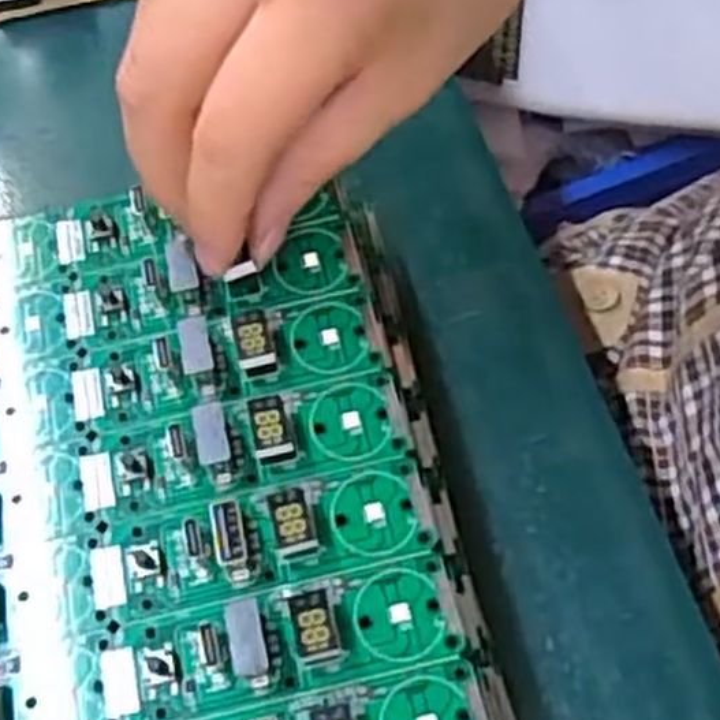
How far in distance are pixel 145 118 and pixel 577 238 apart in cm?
32.6

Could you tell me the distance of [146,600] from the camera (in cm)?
22.6

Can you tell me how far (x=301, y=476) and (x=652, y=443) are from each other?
0.618 ft

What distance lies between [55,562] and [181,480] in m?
0.031

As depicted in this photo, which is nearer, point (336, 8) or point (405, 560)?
point (336, 8)

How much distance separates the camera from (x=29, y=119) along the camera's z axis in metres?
0.354

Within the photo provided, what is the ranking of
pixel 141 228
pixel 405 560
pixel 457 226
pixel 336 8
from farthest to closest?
pixel 457 226 → pixel 141 228 → pixel 405 560 → pixel 336 8

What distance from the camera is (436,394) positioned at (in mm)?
304

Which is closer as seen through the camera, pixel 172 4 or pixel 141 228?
pixel 172 4

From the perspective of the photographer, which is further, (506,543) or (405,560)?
(506,543)

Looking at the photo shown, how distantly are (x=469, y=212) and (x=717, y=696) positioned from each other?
0.151 m

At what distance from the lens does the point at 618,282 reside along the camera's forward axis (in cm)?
44.8

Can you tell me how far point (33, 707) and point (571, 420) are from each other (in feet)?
0.516

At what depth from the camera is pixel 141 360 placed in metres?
0.249

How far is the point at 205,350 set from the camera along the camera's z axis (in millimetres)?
240

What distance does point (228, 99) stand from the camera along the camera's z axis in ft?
0.678

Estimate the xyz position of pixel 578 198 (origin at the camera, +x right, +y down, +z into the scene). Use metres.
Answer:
(0.182, -0.137, 0.889)

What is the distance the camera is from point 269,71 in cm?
20.4

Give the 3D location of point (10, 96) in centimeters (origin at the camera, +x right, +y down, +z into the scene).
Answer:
(-12.1, -9.1, 35.7)

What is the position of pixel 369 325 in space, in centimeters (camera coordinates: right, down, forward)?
(0.2, -0.9, 25.3)

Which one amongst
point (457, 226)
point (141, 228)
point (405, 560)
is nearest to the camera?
point (405, 560)

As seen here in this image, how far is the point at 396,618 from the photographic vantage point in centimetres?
22.2

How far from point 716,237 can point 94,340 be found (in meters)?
0.240
